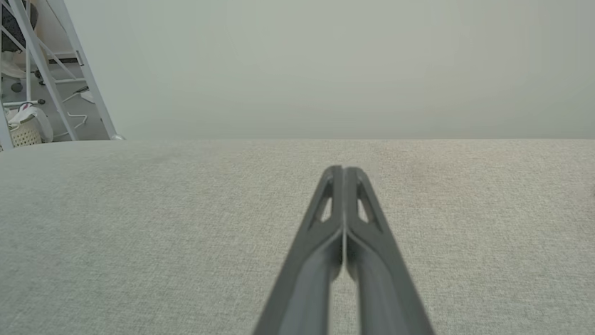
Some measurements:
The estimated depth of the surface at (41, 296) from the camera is 28 cm.
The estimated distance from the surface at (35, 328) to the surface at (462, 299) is 29 cm.
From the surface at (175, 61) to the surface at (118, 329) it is 56 cm.
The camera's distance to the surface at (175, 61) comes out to 69 cm.
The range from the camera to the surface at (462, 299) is 23 cm.
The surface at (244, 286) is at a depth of 26 cm.
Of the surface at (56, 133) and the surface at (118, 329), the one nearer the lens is the surface at (118, 329).
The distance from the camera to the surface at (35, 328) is 26 cm.
